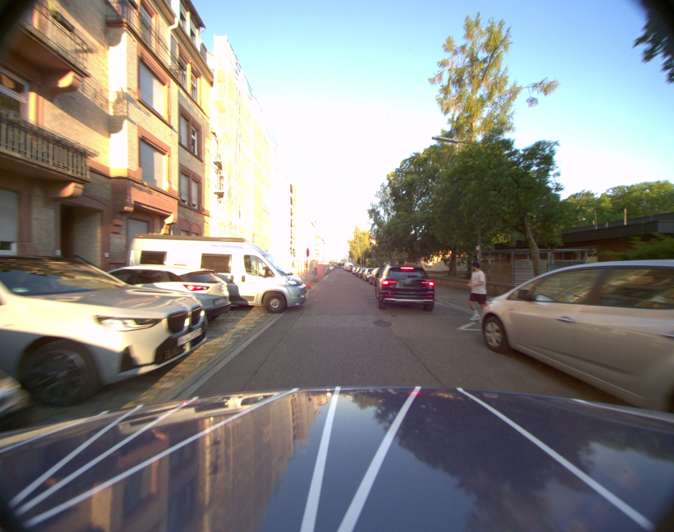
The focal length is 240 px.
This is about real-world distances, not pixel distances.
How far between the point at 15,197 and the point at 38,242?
1.28m

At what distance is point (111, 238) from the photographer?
9.34m

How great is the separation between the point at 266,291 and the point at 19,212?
7112 millimetres

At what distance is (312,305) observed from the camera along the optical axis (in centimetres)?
1038

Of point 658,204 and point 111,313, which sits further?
point 658,204

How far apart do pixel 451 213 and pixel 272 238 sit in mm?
17889

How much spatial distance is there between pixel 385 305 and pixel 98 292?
6.61 metres

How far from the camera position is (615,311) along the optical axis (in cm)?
245

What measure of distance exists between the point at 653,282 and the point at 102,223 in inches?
545

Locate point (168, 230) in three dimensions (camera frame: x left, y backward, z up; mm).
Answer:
(8800, -12243, 1986)

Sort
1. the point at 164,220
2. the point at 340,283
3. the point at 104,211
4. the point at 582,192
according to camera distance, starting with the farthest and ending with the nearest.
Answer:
the point at 582,192
the point at 340,283
the point at 164,220
the point at 104,211

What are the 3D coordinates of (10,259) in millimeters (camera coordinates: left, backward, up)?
(9182, -6624, 265)

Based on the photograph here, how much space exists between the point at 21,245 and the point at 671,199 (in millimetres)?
73899

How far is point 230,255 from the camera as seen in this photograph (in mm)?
7802

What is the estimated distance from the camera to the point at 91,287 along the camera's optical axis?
3.99 meters

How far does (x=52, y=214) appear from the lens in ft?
24.3

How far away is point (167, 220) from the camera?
11718 millimetres

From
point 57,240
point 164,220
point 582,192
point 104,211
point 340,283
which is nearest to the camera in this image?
point 57,240

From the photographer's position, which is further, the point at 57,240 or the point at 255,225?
the point at 255,225

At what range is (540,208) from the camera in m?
11.0

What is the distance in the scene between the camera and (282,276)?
8.49 m

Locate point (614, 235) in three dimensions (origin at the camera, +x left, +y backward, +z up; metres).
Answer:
(-17.15, -14.69, 2.02)
